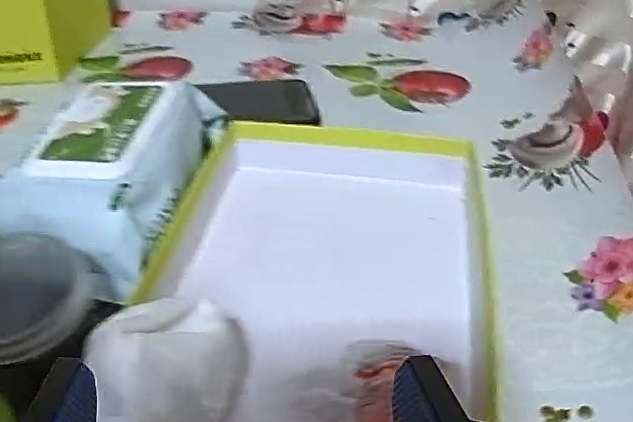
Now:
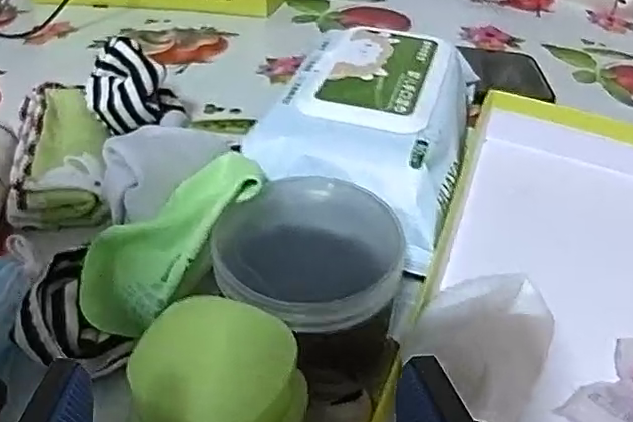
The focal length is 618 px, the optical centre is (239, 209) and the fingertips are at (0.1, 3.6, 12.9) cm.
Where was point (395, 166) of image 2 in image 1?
[96, 211]
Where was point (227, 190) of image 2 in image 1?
out of view
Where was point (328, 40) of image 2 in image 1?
[69, 101]
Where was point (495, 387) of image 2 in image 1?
[169, 402]
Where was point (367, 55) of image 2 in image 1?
[93, 111]
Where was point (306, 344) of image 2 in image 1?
out of view
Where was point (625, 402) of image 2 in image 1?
[335, 405]
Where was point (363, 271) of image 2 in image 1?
[43, 308]
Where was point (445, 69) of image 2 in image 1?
[167, 112]
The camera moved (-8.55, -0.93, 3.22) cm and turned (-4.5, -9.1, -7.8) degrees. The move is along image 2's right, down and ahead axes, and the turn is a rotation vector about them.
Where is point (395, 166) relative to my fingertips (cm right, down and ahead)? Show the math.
In image 1: (96, 211)
Lens distortion: small
Corrected for the turn = (96, 211) rotated by (4.5, 9.1, 7.8) degrees = (200, 150)
Shift in x = 200 - 395 = -195 px
Pixels from centre = 200 - 239 = -39 px
Depth = (focal length * move right - pixels from centre * move ahead) / shift = (618 * (-8.55) - (-39) * 3.22) / (-195) = (-5283.9 - (-125.58)) / (-195) = -5158.32 / (-195) = 26.5 cm
Right of the camera ≈ 6.8 cm
Down from the camera ≈ -1.9 cm
Offset = (right, down, depth) - fingertips = (6.8, -1.9, 26.5) - (0.1, 3.6, 12.9) = (6.7, -5.5, 13.6) cm
Would closing now pinch that exact spot? no
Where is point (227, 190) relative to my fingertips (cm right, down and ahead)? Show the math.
In image 1: out of view, so can't triangulate
Estimated depth ≈ 23.4 cm
Right of the camera = (x - centre x) * depth / focal length = (227 - 239) * 23.4 / 618 = -0.5 cm
Down from the camera = (y - centre y) * depth / focal length = (190 - 209) * 23.4 / 618 = -0.7 cm
Offset = (right, down, depth) - fingertips = (-0.5, -0.7, 23.4) - (0.1, 3.6, 12.9) = (-0.6, -4.3, 10.5) cm
Would closing now pinch that exact spot? no
